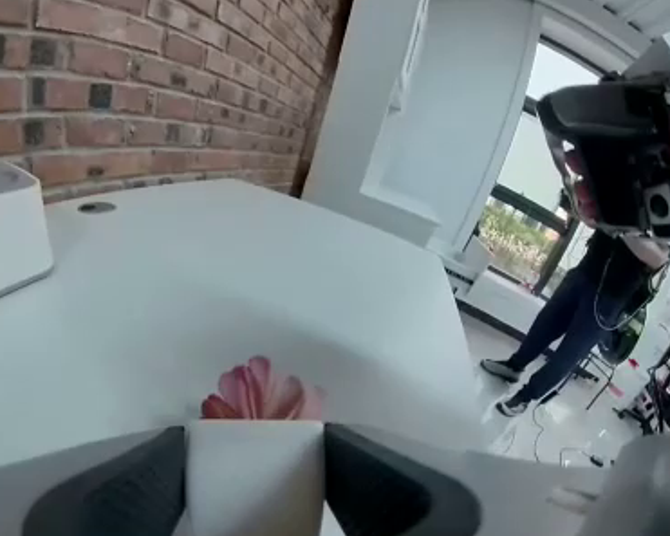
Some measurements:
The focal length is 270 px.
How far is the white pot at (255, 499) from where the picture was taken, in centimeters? Depth: 6.5 centimeters.
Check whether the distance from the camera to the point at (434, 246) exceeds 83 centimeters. Yes
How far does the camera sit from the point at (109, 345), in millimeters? It's roughly 133 millimeters from the lens.
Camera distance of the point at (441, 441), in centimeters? Roughly 17.6 centimeters from the viewpoint.
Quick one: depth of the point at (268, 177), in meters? 0.991 meters from the camera.
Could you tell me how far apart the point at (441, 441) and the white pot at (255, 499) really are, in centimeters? approx 15.9 centimeters
